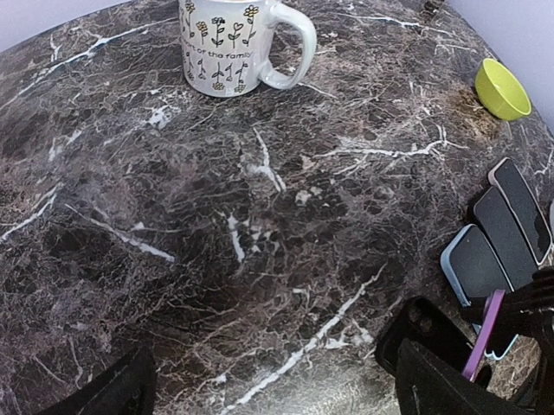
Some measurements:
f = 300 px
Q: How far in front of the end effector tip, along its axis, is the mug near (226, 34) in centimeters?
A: 18.0
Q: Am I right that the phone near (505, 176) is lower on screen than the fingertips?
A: no
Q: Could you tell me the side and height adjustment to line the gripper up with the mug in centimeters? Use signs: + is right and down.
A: -3.7, -12.9
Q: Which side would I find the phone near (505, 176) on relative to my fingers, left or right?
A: right
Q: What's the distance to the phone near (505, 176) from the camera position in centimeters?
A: 31.2
